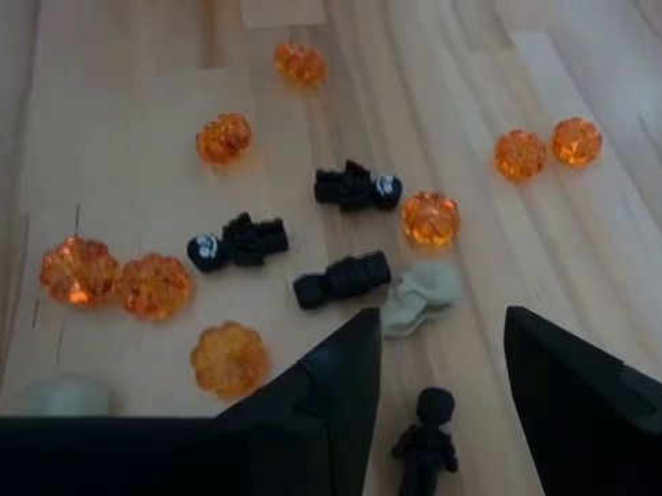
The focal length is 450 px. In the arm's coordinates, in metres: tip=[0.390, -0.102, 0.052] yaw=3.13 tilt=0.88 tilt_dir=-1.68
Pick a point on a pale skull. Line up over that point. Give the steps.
Pale skull: pixel (419, 298)
Going straight down, the gripper lands at: (410, 380)
Error right in the image ≈ 0.001 m
Error up in the image ≈ 0.024 m
Image right, in the arm's axes = (cos(yaw), sin(yaw)) = (cos(3.13), sin(3.13)) = (-1.000, 0.012)
Image up, in the arm's axes = (-sin(yaw), cos(yaw)) = (-0.012, -1.000)
Move = error right × image right + error up × image up = 0.001 × (-1.000, 0.012) + 0.024 × (-0.012, -1.000) = (-0.001, -0.024) m
Goal = tip + move = (0.390, -0.102) + (-0.001, -0.024) = (0.389, -0.126) m
Distance to move = √((-0.001)² + (-0.024)²) = 0.024 m
Lined up already (within 0.02 m)? 0.024 ≥ 0.02, so no
